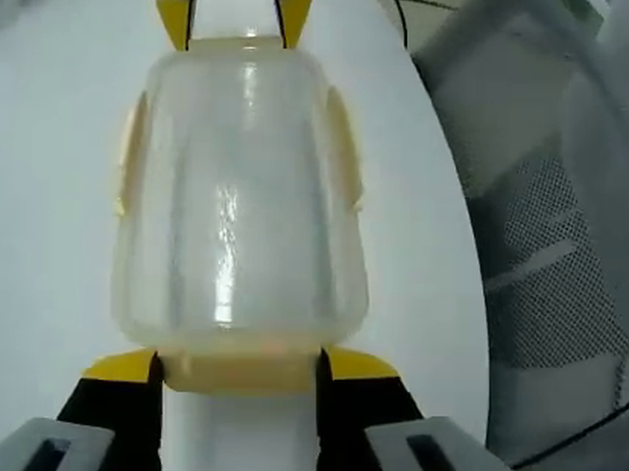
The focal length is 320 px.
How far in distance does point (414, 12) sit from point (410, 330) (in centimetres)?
210.3

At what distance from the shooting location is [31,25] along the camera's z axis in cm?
27.6

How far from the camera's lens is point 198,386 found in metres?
0.106

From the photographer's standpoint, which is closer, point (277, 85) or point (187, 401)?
point (187, 401)

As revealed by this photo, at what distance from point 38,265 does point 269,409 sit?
21.1cm

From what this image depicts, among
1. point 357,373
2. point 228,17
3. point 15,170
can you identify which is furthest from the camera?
point 228,17

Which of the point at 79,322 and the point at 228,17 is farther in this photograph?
the point at 228,17

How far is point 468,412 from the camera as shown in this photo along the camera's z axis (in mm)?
203

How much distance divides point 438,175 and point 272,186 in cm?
15.3

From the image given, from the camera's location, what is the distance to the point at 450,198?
0.845 ft

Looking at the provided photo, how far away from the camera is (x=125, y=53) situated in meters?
0.267

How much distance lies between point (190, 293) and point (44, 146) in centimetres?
22.7

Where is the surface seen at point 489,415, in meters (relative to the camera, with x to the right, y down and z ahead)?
(0.155, 0.153, 0.210)

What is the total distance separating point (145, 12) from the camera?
0.295 meters

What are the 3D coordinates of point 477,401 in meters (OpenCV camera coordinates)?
(0.135, 0.133, 0.207)

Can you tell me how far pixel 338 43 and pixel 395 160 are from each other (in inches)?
6.06

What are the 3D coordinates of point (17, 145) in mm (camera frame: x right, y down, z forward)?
(-301, -86, 215)

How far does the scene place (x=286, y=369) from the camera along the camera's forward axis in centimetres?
11.3

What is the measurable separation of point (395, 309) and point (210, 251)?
133 mm

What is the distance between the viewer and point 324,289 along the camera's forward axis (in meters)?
0.180

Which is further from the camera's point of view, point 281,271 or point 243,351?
point 281,271

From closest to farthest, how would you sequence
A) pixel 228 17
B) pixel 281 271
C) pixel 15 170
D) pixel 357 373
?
pixel 357 373, pixel 281 271, pixel 15 170, pixel 228 17

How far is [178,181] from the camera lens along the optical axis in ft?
0.599
